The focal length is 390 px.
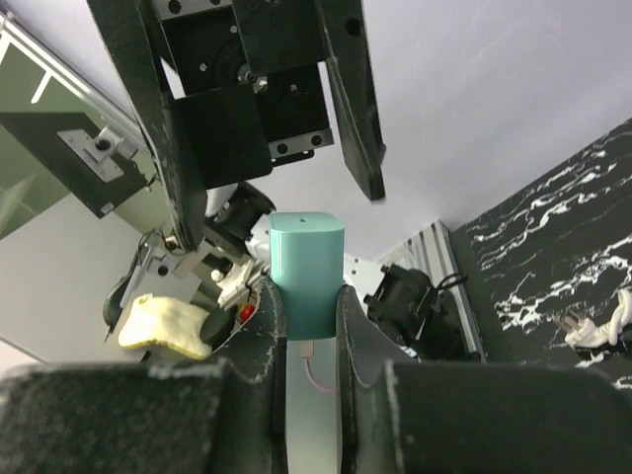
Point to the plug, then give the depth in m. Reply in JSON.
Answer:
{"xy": [585, 334], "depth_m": 0.391}

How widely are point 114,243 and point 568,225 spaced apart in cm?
228.9

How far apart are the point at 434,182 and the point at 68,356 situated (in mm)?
1837

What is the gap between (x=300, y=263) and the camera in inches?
5.25

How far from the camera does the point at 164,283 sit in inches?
96.96

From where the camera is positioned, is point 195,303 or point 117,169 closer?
point 117,169

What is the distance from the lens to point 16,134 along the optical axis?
0.586 metres

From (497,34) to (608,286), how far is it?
1.345 feet

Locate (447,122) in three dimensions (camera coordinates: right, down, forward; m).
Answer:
(0.226, -0.209, 0.679)

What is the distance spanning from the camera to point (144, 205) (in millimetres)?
2216

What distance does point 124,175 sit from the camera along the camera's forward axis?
78.6 cm

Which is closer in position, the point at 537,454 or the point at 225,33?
the point at 537,454

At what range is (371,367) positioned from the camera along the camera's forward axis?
70 mm

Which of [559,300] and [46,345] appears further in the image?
[46,345]

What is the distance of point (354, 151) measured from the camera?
0.522ft

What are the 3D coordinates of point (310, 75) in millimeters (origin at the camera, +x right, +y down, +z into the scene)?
(-5, -90, 209)

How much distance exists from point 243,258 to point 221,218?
6.6 cm

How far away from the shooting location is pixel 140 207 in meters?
2.224
